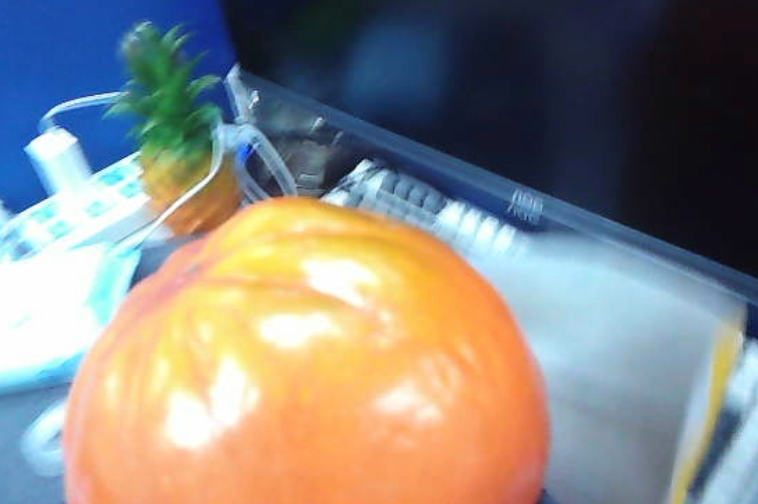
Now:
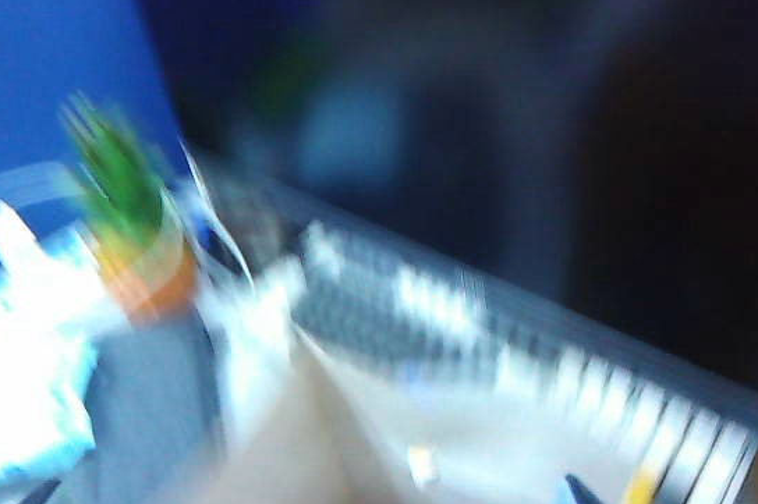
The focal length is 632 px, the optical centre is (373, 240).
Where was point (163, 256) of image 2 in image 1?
[208, 176]
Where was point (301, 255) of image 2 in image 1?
[344, 181]
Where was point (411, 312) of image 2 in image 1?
[456, 237]
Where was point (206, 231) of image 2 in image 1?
[247, 150]
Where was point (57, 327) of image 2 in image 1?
[104, 245]
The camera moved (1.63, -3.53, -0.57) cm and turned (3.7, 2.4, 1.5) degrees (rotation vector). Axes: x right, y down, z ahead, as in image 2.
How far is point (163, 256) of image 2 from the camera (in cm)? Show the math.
In image 1: (208, 176)
Lens distortion: small
Corrected for the turn = (208, 176) rotated by (-3.7, -2.4, -1.5) degrees = (179, 221)
Parallax in y = 221 - 256 = -35 px
Pixels from centre = 221 - 240 = -19 px
Depth = (focal length * move down - pixels from centre * move ahead) / parallax = (632 * (-3.53) - (-19) * (-0.57)) / (-35) = (-2230.96 - 10.83) / (-35) = -2241.79 / (-35) = 64.1 cm
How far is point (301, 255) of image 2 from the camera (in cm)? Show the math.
In image 1: (344, 181)
Lens distortion: small
Corrected for the turn = (344, 181) rotated by (-3.7, -2.4, -1.5) degrees = (317, 223)
Parallax in y = 223 - 255 = -32 px
Pixels from centre = 223 - 240 = -17 px
Depth = (focal length * move down - pixels from centre * move ahead) / parallax = (632 * (-3.53) - (-17) * (-0.57)) / (-32) = (-2230.96 - 9.69) / (-32) = -2240.65 / (-32) = 70.0 cm
